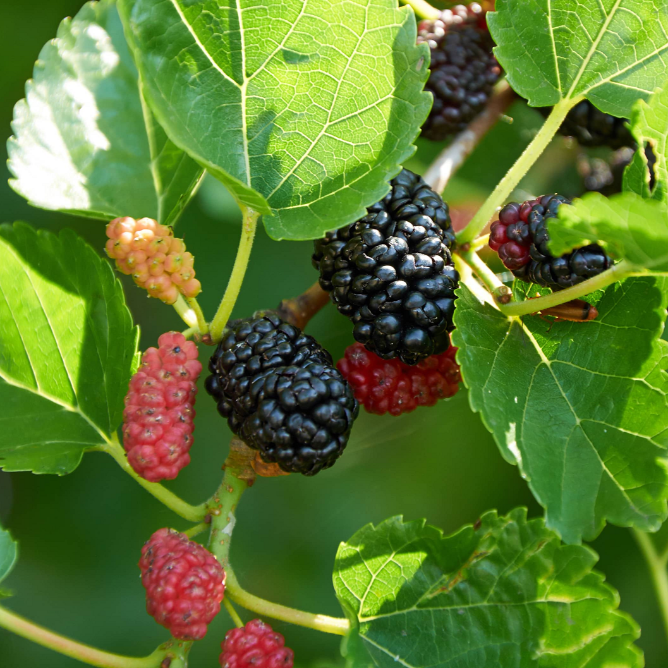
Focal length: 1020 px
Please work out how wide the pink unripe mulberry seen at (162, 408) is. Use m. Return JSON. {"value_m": 0.01}
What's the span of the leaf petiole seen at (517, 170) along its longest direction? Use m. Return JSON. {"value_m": 0.03}
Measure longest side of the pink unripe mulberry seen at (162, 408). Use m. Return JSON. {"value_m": 0.02}
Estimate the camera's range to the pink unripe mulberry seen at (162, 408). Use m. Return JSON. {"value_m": 0.13}
